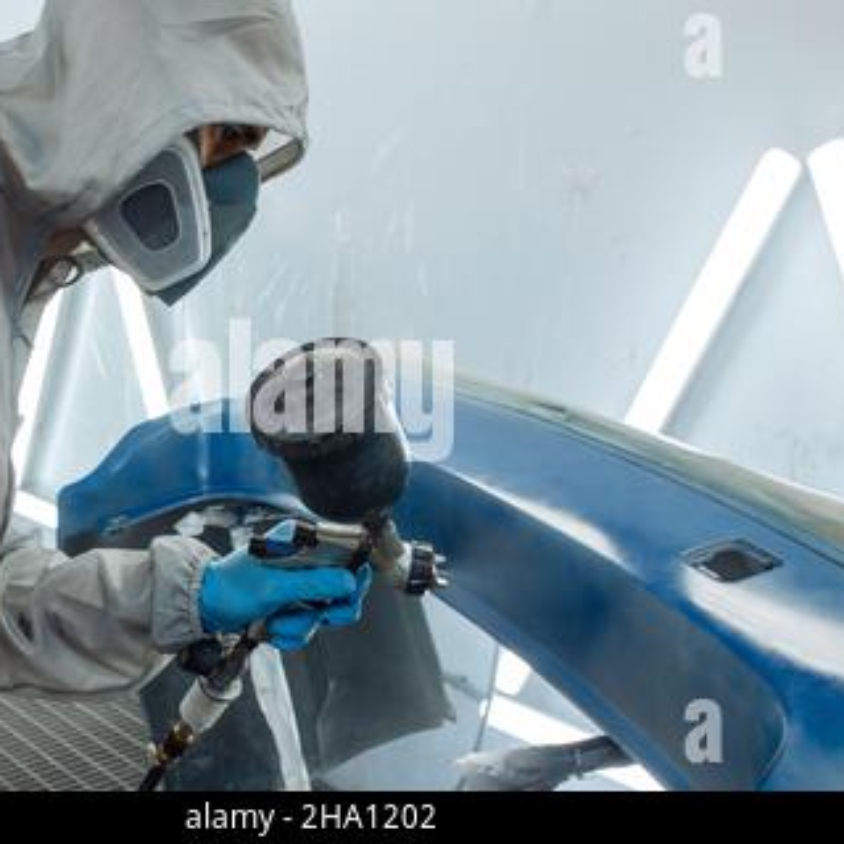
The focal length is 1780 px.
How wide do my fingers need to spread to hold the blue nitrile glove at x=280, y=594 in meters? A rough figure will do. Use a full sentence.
A grasp on the blue nitrile glove at x=280, y=594 requires a jaw opening of about 0.1 metres.
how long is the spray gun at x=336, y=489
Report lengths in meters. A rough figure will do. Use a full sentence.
Measured end to end, the spray gun at x=336, y=489 is approximately 0.3 metres.
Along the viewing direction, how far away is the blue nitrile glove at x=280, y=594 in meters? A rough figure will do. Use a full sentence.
The range from the camera to the blue nitrile glove at x=280, y=594 is 1.4 metres.
